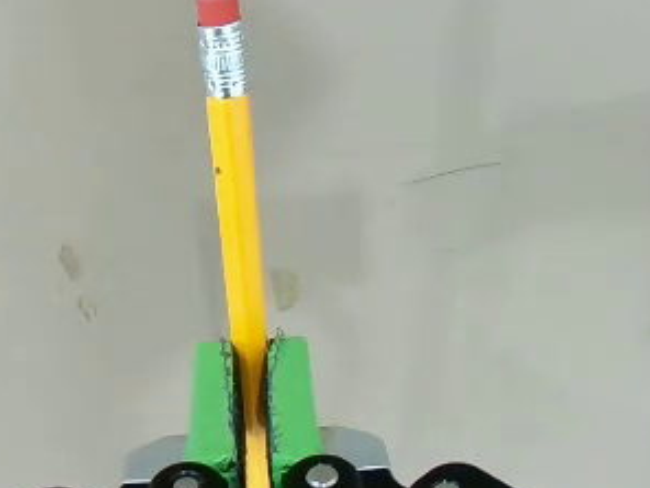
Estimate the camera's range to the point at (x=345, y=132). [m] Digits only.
0.204
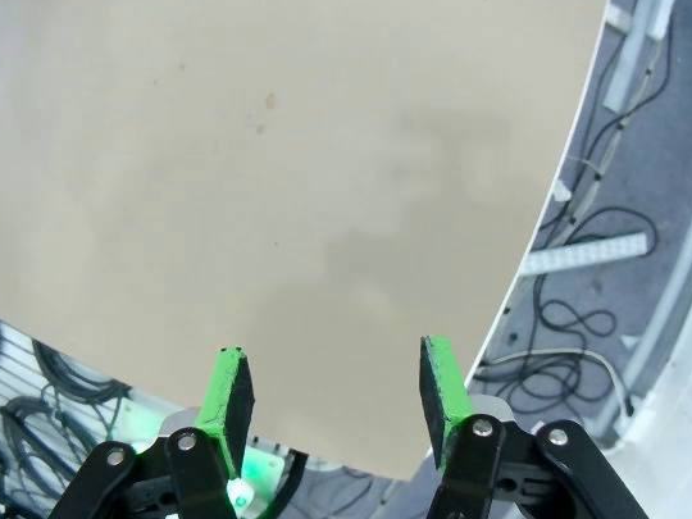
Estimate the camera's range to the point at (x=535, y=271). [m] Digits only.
1.273
